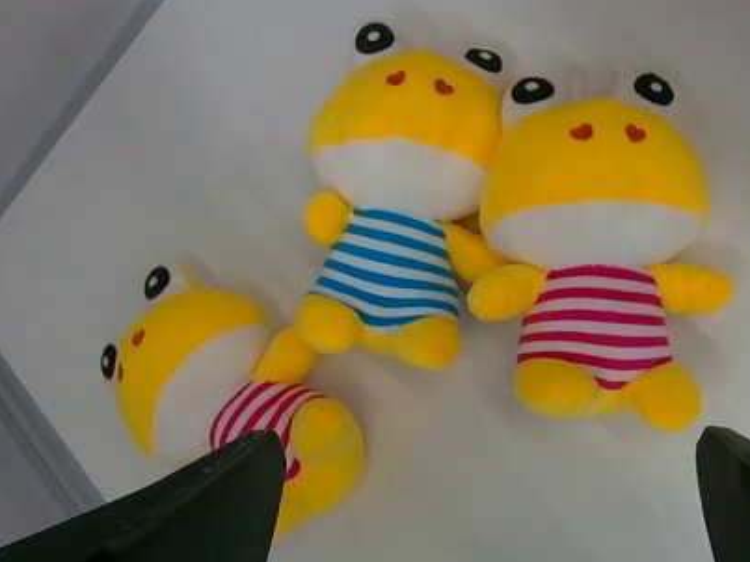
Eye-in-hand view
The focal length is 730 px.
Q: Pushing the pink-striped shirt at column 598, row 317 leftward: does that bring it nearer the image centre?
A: Yes
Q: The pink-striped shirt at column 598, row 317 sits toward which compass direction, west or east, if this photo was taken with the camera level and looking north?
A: East
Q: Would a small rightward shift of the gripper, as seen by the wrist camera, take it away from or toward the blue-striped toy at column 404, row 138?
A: Away from
